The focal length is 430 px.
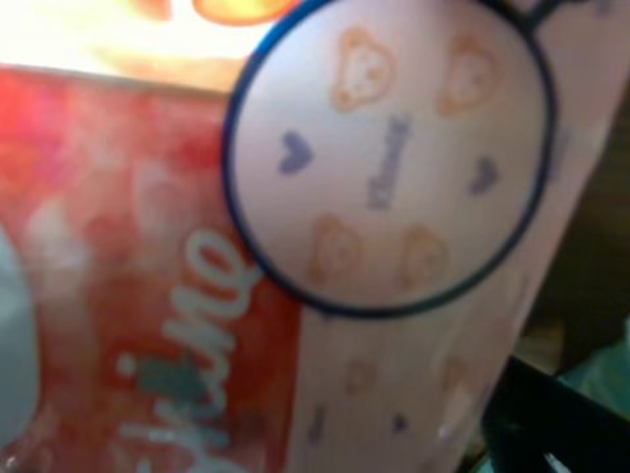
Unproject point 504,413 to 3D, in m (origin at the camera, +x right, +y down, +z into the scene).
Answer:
(0.032, 0.030, 0.075)

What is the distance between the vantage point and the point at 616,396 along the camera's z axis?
0.109 m

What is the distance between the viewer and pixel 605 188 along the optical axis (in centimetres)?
9.4

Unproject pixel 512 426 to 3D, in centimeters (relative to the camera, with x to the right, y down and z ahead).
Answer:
(3.2, 3.1, 7.3)

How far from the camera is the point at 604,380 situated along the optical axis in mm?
109

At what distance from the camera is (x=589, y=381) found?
0.109m

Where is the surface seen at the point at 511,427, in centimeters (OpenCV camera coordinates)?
(3.2, 3.2, 7.4)

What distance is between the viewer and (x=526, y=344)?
0.107 m

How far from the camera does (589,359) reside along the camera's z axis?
10.8 centimetres

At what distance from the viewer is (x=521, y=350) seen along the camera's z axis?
10.8 cm

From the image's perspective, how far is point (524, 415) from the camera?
72mm

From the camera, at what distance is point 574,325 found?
0.345 feet
